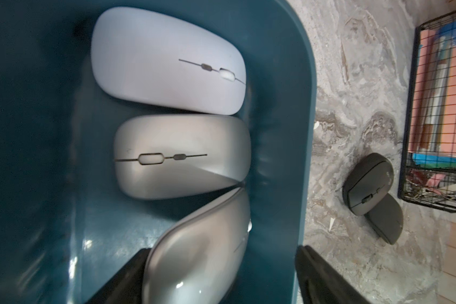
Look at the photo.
- The grey mouse located at x=368, y=183: which way does the silver mouse located at x=182, y=155 have to move to get there, right or left?
- right
- With respect to the camera, is the grey mouse located at x=368, y=183 moved farther or closer when it's brought to the silver mouse located at x=182, y=155?
- closer
- The location of the dark teal storage box located at x=60, y=229: how do I move the silver mouse located at x=182, y=155 there, using the camera's left/right, up/down and forward/back? (in centimeters)
- left 7 centimetres, then down 4 centimetres, then back 1 centimetre
